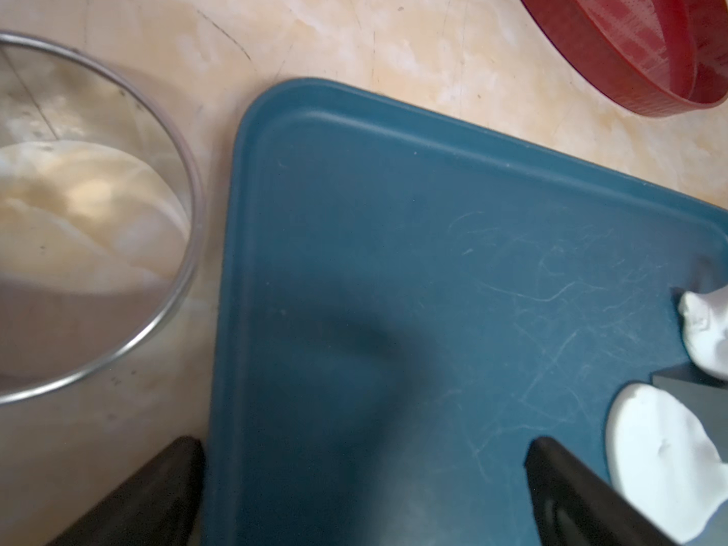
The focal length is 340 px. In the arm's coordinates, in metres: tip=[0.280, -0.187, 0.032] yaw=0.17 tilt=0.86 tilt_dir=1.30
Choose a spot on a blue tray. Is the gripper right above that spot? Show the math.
Blue tray: at (454, 275)
Spot straight below the gripper: (337, 447)
Error right in the image ≈ 0.050 m
Error up in the image ≈ 0.057 m
Image right, in the arm's axes = (cos(yaw), sin(yaw)) = (cos(0.17), sin(0.17)) = (0.986, 0.169)
Image up, in the arm's axes = (-sin(yaw), cos(yaw)) = (-0.169, 0.986)
Move = error right × image right + error up × image up = 0.050 × (0.986, 0.169) + 0.057 × (-0.169, 0.986) = (0.040, 0.065) m
New position = tip + move = (0.280, -0.187) + (0.040, 0.065) = (0.320, -0.122) m
Length of the move = √(0.040² + 0.065²) = 0.076 m
Lined up (within 0.02 m)? 0.076 ≥ 0.02, so no
